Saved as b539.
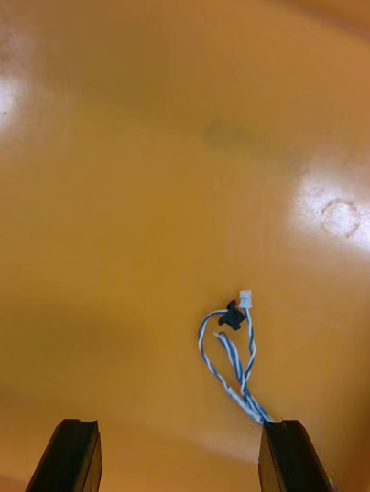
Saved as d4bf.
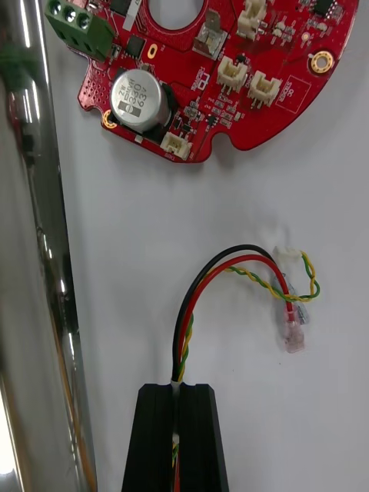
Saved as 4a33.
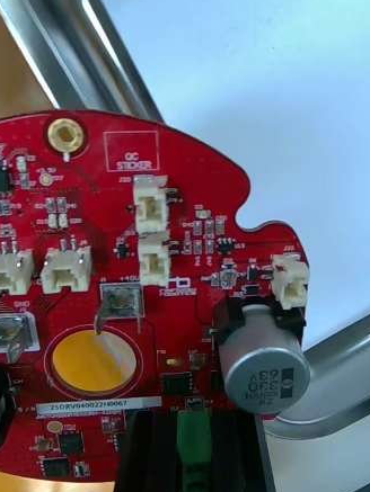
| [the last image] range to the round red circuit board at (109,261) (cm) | 9.2 |
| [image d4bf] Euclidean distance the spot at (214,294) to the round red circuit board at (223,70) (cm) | 7.9 |
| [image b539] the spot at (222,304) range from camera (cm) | 17.9 |
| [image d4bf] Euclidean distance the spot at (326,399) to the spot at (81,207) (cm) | 13.2 |
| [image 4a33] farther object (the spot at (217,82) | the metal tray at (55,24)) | spot at (217,82) |
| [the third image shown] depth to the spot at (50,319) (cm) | 9.7 |
